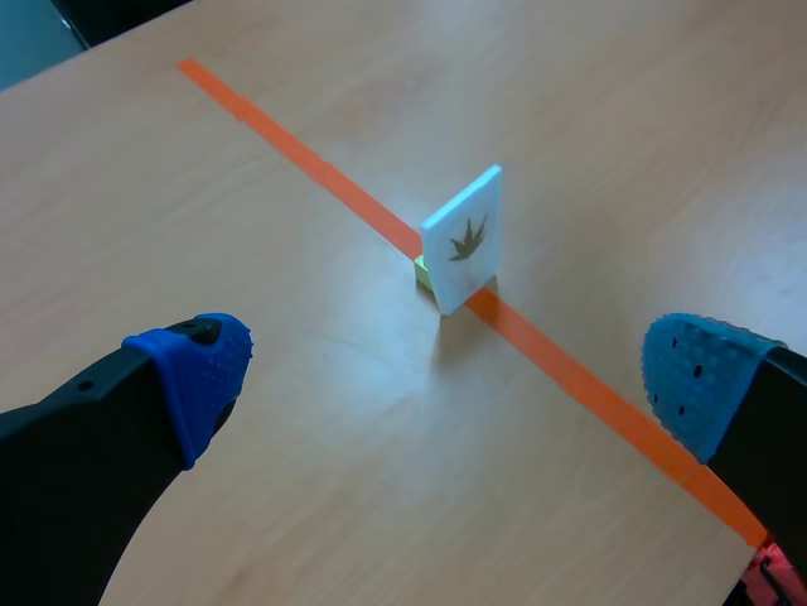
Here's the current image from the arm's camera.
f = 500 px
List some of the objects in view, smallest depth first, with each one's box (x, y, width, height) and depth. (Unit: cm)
1. white square tile: [421, 165, 81, 151]; 27.4 cm
2. orange tape strip: [178, 59, 589, 488]; 27.8 cm
3. small green block: [414, 255, 19, 37]; 32.2 cm

